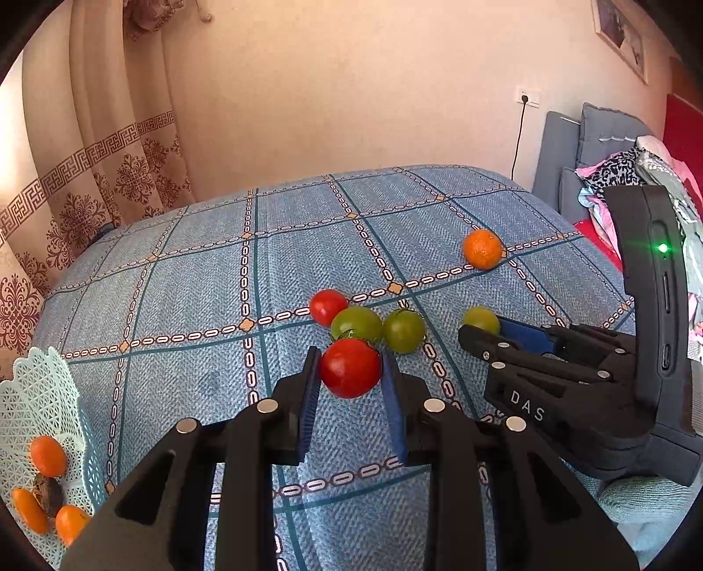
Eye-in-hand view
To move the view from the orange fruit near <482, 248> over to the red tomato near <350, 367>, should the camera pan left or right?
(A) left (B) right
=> A
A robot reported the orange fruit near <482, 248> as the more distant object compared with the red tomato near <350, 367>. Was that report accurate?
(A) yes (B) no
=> A
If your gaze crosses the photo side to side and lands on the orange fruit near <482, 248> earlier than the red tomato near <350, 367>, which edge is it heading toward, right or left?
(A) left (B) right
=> A
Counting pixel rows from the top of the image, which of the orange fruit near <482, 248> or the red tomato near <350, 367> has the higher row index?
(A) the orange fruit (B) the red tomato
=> B
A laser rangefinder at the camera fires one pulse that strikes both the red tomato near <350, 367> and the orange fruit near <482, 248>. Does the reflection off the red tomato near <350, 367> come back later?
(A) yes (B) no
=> B
